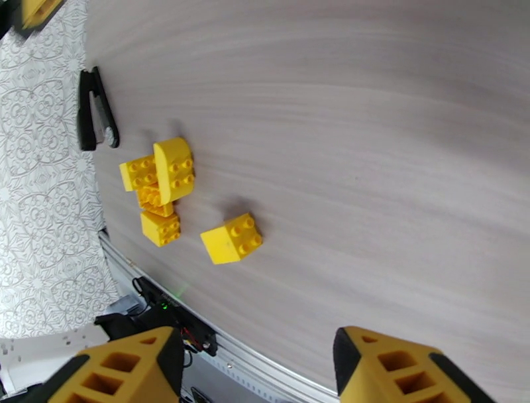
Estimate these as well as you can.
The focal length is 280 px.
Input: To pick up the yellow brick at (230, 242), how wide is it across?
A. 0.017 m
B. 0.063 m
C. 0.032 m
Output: C
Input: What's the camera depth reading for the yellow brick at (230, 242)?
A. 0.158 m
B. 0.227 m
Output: B
